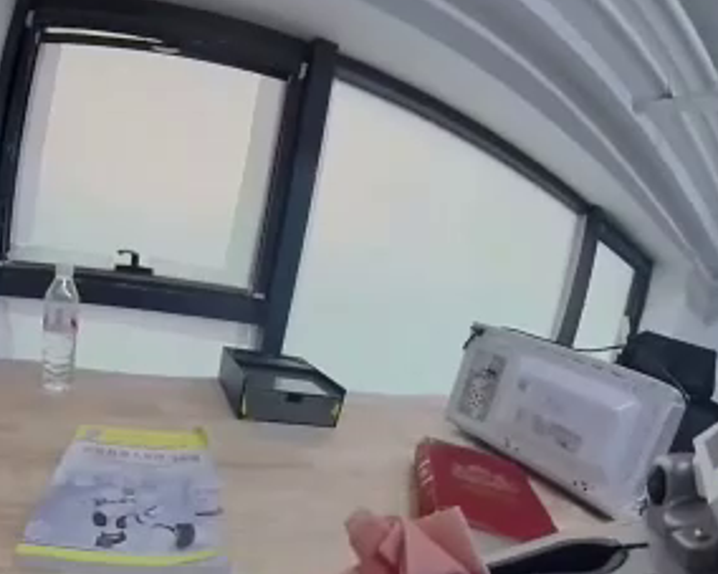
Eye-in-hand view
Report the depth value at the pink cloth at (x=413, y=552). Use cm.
15
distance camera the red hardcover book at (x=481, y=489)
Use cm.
49
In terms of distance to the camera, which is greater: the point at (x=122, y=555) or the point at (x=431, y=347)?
point at (x=431, y=347)
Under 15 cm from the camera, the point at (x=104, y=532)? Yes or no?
No.
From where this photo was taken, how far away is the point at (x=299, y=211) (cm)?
123
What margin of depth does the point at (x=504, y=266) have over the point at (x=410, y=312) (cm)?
29
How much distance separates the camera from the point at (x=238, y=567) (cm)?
26
